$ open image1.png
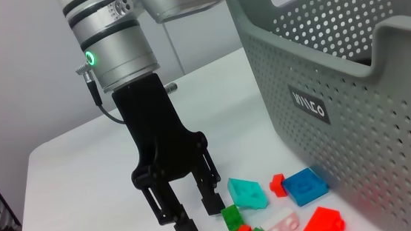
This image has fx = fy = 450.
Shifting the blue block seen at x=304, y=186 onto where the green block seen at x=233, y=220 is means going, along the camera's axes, 6.6 centimeters left, 3.0 centimeters down and 0.2 centimeters back.
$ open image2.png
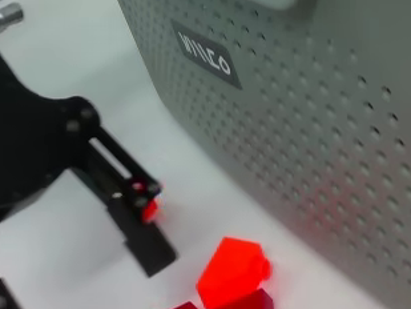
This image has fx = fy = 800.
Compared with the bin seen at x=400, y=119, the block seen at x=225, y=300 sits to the left in the photo.
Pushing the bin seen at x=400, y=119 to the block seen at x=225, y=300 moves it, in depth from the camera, farther
